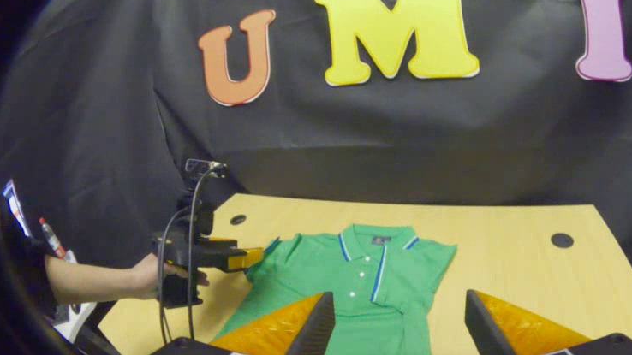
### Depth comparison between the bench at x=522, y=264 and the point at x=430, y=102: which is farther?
point at x=430, y=102

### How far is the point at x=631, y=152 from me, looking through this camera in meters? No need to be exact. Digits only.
0.31

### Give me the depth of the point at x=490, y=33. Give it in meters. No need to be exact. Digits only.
0.40

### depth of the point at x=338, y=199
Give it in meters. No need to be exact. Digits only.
0.80

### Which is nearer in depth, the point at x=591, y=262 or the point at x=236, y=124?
point at x=591, y=262

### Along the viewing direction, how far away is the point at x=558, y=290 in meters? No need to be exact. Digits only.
0.29

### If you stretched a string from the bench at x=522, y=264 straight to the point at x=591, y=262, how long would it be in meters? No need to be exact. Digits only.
0.16

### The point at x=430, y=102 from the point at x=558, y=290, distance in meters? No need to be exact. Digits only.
0.51

